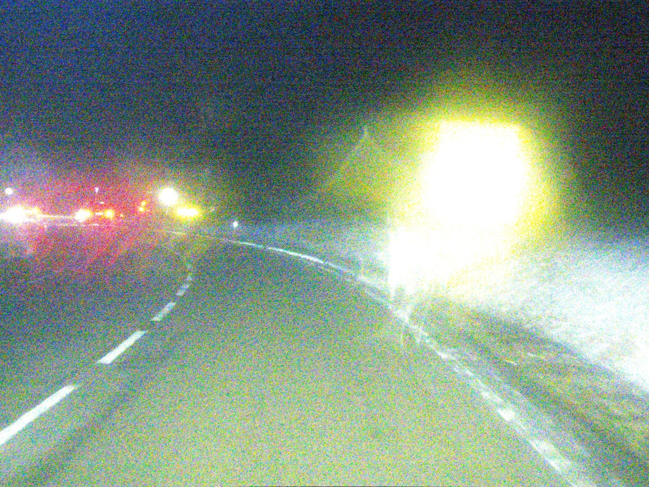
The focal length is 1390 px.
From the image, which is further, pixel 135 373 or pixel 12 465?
pixel 135 373

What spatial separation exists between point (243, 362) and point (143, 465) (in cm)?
567

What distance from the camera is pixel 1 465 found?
8.61m

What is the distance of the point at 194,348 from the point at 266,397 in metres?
4.40

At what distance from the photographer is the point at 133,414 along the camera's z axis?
10.8 meters

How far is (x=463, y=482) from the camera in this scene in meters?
8.02

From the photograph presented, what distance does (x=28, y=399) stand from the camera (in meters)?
11.6

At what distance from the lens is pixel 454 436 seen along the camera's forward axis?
9660 mm

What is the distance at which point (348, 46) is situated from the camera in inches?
1064

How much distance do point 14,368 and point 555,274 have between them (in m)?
11.8

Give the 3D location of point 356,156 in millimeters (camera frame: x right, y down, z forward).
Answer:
(620, -1677, 27110)

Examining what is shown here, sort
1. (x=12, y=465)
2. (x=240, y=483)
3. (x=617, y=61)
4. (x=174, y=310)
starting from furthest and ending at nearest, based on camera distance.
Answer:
(x=617, y=61)
(x=174, y=310)
(x=12, y=465)
(x=240, y=483)

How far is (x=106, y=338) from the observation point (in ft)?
55.5

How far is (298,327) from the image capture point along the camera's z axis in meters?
18.9

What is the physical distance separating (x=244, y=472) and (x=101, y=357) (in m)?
7.01

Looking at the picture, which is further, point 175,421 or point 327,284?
point 327,284

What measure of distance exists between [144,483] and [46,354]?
290 inches

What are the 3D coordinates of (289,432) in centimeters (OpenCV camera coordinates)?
(-25, 135, 1002)

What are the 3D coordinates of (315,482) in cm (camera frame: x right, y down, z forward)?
(-5, 137, 800)

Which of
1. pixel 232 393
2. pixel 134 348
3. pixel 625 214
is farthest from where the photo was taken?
pixel 625 214

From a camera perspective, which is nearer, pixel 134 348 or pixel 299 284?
pixel 134 348

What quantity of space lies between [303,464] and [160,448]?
3.96 ft

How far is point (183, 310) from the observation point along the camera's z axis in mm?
22986
